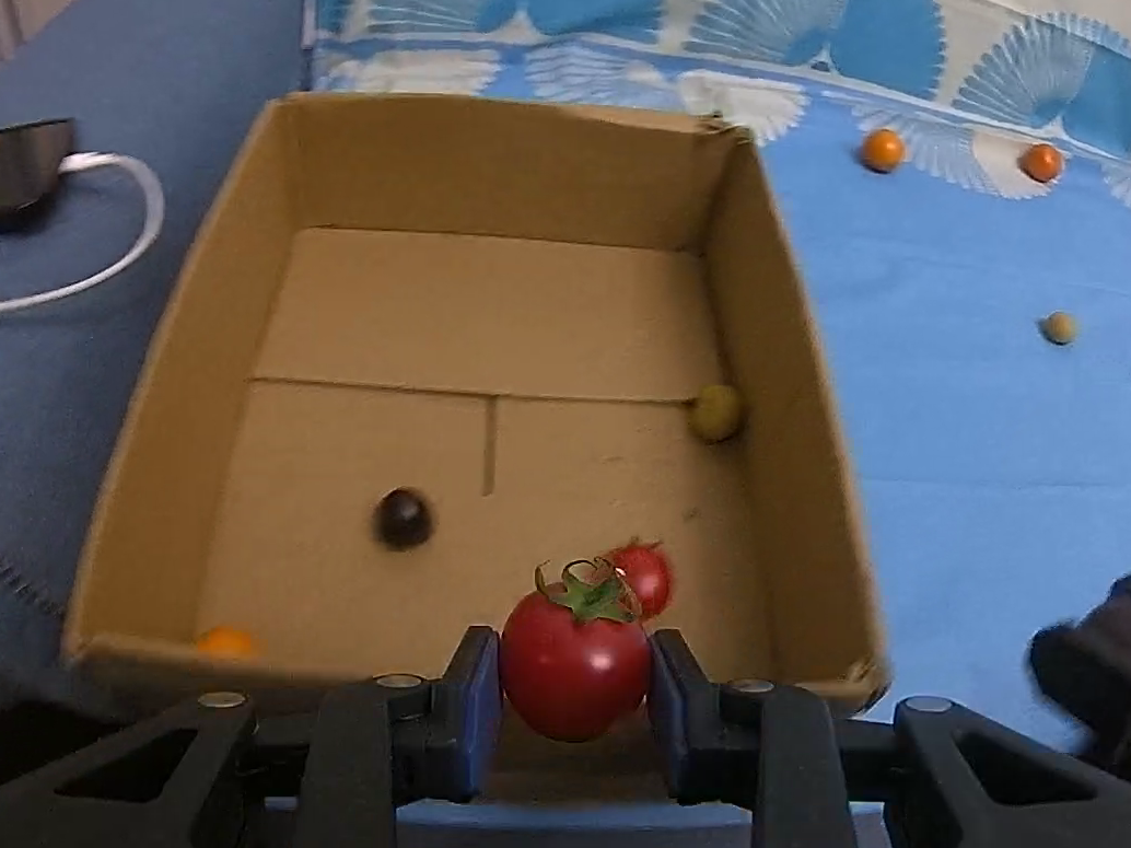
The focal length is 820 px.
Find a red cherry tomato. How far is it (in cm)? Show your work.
Pixel: (652, 561)
Edge pixels: (627, 544), (666, 607)
Size in the image = sqrt((666 - 627)^2 + (607 - 544)^2) = 74 px
Actual size: about 3.3 cm
Depth = focal length * actual size / size in the image = 820 * 3.3 / 74 = 36.6 cm
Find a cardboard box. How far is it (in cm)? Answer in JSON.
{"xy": [481, 304], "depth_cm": 47.5}
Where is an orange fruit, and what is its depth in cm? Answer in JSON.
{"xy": [883, 151], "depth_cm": 63.9}
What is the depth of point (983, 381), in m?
0.522
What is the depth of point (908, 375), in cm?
51.7
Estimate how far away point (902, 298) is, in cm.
56.4
